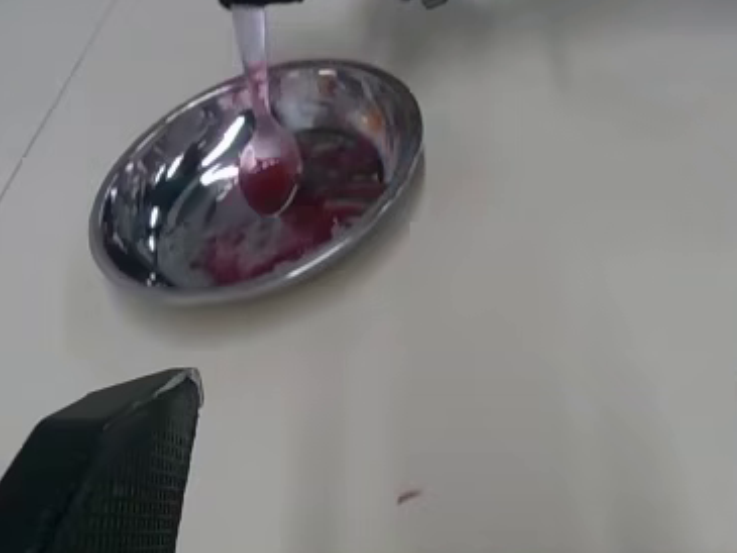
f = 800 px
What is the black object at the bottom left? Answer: A gripper finger
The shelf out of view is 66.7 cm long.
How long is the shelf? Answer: 66.7 cm
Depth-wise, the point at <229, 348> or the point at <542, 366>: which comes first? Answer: point at <542, 366>
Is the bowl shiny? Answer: Yes, it's shiny.
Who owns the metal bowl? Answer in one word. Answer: Unknown
